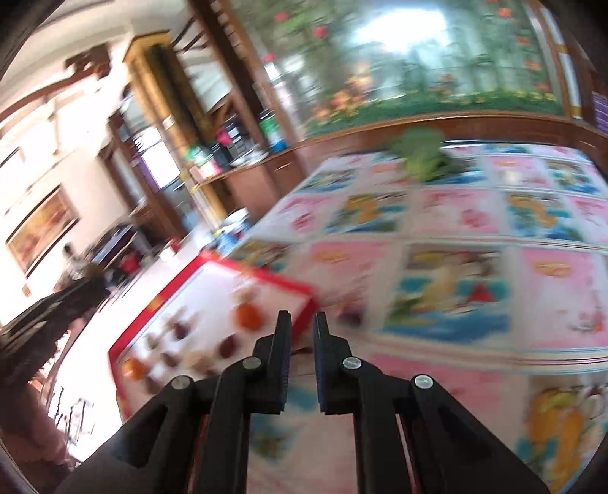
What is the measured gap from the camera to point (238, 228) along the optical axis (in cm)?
179.1

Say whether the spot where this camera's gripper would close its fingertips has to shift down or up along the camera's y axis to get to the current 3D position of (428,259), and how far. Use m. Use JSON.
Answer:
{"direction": "up", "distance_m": 0.034}

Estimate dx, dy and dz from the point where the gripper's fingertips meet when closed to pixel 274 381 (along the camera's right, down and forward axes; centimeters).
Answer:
(-1.0, 0.5, -5.9)

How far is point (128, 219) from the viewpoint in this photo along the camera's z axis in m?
3.84

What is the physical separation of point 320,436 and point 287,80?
1614 mm

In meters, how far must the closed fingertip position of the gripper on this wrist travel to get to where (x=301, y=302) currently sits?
0.13

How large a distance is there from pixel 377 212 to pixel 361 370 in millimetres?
323

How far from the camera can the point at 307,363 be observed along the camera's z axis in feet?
0.67

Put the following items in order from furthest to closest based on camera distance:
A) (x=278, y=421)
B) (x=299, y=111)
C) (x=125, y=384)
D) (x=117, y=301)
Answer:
1. (x=117, y=301)
2. (x=299, y=111)
3. (x=125, y=384)
4. (x=278, y=421)

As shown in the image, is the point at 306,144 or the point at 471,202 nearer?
the point at 471,202

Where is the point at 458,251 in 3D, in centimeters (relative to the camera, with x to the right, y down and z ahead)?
(18.0, -0.6, 22.5)

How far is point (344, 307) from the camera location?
0.24 meters

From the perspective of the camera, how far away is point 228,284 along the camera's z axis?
1.120 ft

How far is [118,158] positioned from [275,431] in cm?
494.5

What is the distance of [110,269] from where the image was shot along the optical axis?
283.2 cm

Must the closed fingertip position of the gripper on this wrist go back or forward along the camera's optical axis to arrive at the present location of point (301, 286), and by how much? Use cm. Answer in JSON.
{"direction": "forward", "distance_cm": 12.3}

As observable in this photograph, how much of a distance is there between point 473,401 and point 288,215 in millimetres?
431

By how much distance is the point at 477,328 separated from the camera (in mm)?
153

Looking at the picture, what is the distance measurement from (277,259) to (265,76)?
140.7cm

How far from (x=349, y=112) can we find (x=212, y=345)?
4.413 feet

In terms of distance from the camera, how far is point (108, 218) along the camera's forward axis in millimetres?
3477

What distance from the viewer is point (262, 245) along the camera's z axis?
16.12 inches

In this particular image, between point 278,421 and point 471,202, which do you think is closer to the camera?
point 278,421

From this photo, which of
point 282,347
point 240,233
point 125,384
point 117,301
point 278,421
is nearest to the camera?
point 282,347

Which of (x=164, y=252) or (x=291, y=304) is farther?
(x=164, y=252)

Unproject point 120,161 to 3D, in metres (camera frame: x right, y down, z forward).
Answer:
(-3.391, -1.789, 3.129)

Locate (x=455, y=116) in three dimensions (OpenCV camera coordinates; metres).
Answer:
(0.754, -0.689, 0.808)
